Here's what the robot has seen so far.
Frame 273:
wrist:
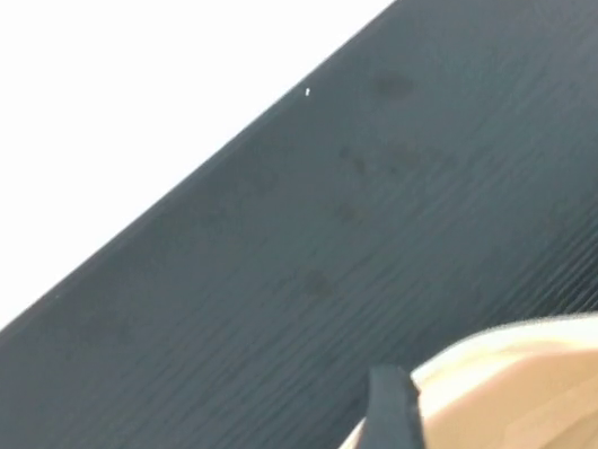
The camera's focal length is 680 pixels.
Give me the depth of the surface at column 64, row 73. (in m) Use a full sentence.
Seen from the camera, the surface at column 64, row 73 lies at a depth of 0.389 m.
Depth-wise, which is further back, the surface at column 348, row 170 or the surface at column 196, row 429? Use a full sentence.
Checking the surface at column 348, row 170 against the surface at column 196, row 429, the farther from the camera turns out to be the surface at column 348, row 170.
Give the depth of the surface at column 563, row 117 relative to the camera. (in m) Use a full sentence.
Seen from the camera, the surface at column 563, row 117 lies at a depth of 0.352 m.
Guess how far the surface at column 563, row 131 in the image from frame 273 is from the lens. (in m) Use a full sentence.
The depth of the surface at column 563, row 131 in the image from frame 273 is 0.348 m.
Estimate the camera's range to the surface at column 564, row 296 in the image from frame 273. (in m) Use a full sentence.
The estimated depth of the surface at column 564, row 296 in the image from frame 273 from the camera is 0.310 m.
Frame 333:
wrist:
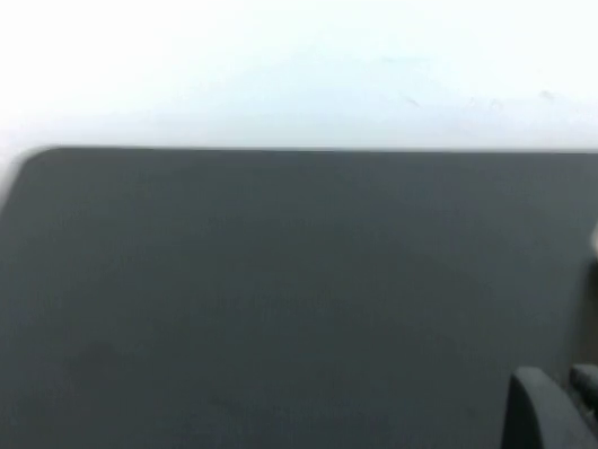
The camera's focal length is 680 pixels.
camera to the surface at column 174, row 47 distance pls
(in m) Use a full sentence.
The surface at column 174, row 47 is at a depth of 0.561 m.
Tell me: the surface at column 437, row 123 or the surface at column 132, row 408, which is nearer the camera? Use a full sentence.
Looking at the surface at column 437, row 123 and the surface at column 132, row 408, the camera sits closer to the surface at column 132, row 408.
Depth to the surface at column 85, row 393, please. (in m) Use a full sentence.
Relative to the camera, the surface at column 85, row 393 sits at a depth of 0.384 m.
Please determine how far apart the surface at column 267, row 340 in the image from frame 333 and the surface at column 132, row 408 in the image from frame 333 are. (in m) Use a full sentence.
A string stretched from the surface at column 267, row 340 in the image from frame 333 to the surface at column 132, row 408 in the image from frame 333 would measure 0.094 m.
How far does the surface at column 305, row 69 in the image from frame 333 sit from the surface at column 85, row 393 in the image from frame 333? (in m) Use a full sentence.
In the real scene, the surface at column 85, row 393 in the image from frame 333 and the surface at column 305, row 69 in the image from frame 333 are separated by 0.318 m, point to point.
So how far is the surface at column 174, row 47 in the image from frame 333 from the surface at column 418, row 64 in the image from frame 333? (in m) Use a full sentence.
distance from the surface at column 174, row 47 in the image from frame 333 to the surface at column 418, row 64 in the image from frame 333 is roughly 0.200 m
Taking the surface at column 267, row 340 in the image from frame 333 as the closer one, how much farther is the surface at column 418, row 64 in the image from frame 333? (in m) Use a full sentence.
The range offset of the surface at column 418, row 64 in the image from frame 333 beyond the surface at column 267, row 340 in the image from frame 333 is 0.140 m.
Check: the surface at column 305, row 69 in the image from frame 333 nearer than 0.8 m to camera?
Yep.
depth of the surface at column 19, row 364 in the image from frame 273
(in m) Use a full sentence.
Measured from the camera, the surface at column 19, row 364 in the image from frame 273 is 0.340 m away.
